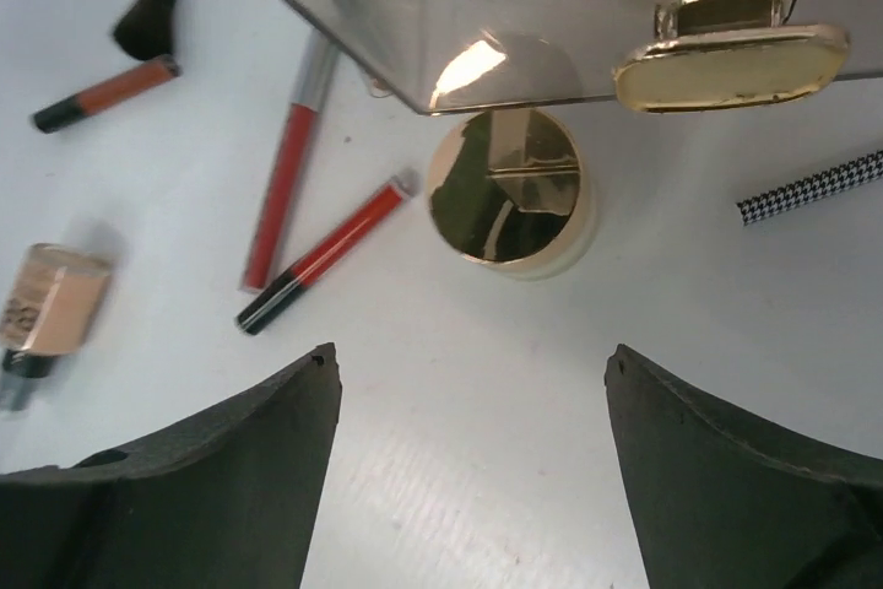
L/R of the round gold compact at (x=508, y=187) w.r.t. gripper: right
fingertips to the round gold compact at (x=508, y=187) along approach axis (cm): 6
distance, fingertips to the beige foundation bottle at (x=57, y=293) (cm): 25
